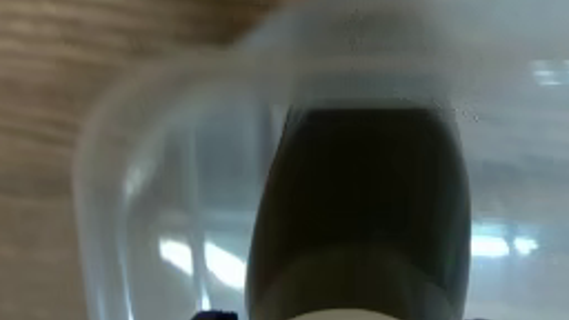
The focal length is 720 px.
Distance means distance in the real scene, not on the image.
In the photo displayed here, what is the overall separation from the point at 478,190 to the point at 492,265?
26 mm

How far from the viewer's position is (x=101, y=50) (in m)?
0.202

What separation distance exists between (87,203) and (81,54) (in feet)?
0.152

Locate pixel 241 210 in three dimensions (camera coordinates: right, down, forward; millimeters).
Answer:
(-12, 14, 216)

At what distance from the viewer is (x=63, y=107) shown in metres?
0.210

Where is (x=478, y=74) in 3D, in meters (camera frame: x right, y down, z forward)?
(0.052, -0.023, 0.189)

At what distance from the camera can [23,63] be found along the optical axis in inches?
8.13

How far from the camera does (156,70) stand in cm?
20.2

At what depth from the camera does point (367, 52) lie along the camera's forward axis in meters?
0.191

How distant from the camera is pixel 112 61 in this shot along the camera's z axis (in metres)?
0.202

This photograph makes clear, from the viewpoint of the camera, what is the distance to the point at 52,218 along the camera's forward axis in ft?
0.744

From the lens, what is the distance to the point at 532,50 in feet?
0.605

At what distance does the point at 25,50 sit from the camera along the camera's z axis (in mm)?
205

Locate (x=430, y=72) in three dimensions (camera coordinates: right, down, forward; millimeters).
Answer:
(39, -24, 191)
